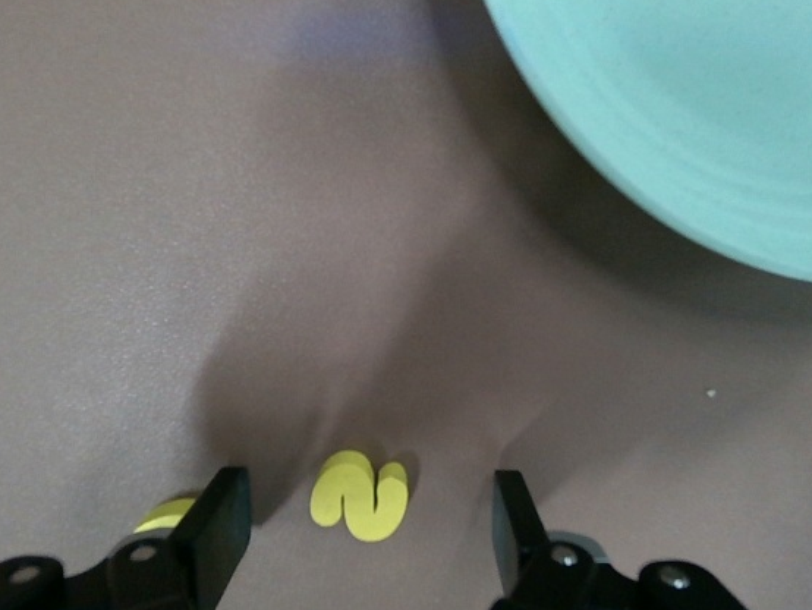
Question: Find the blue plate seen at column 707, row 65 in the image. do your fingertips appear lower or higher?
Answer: Lower.

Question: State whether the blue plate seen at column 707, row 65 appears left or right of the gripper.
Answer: Right.

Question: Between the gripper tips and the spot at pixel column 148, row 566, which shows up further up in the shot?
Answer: The gripper tips.

